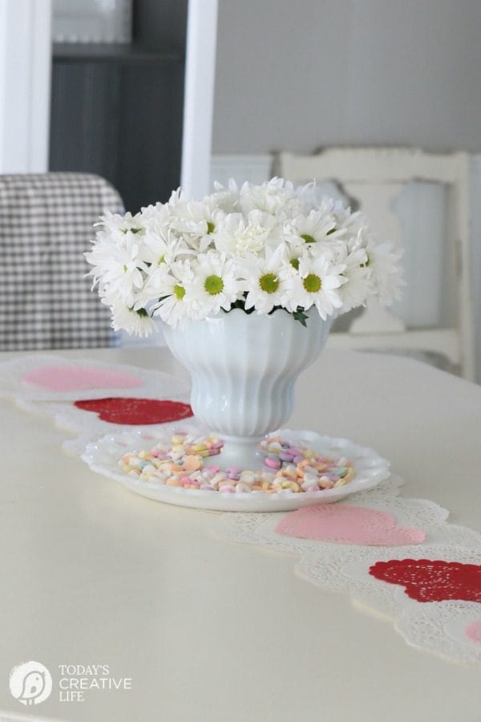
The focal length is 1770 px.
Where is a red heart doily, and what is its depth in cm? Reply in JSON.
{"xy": [136, 410], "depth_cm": 186.2}
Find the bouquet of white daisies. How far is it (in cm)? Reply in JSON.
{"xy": [240, 257], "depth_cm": 150.0}
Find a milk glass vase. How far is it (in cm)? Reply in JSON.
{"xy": [245, 373], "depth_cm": 157.3}
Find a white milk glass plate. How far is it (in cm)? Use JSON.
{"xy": [236, 500], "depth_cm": 155.2}
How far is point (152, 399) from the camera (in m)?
1.915
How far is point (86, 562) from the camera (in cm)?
145.0
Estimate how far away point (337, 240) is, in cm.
152.5
